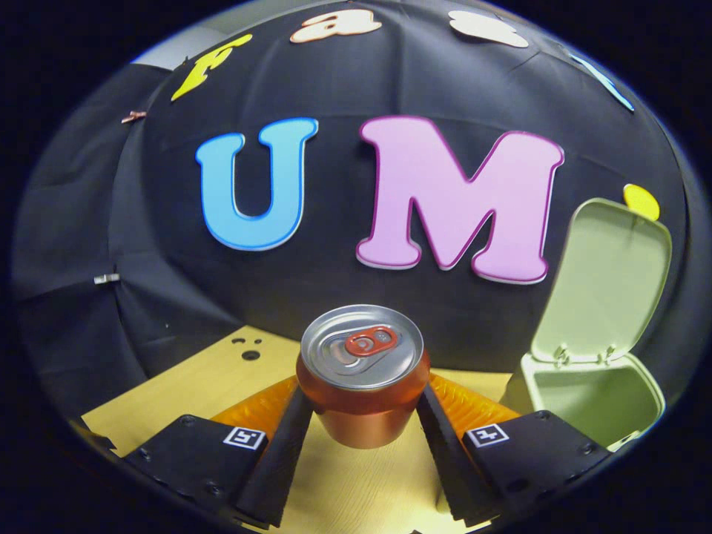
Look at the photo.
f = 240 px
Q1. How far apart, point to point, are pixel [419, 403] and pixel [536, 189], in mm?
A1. About 392 millimeters apart.

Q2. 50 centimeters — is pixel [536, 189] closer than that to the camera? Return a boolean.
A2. true

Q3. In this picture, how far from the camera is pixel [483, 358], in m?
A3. It's about 0.477 meters away.

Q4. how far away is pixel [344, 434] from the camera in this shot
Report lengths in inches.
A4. It's about 4.2 inches away.

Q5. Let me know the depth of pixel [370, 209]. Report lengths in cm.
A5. Roughly 39.6 centimeters.

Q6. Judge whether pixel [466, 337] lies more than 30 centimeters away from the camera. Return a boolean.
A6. true

